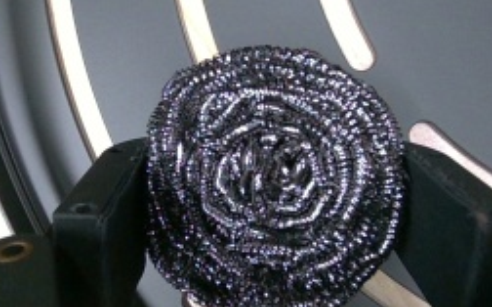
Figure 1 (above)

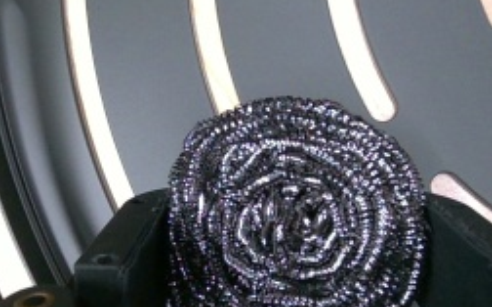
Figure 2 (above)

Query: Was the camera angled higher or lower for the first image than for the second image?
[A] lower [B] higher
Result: A
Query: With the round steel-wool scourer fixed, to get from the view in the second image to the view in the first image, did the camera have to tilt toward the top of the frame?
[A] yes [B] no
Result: B
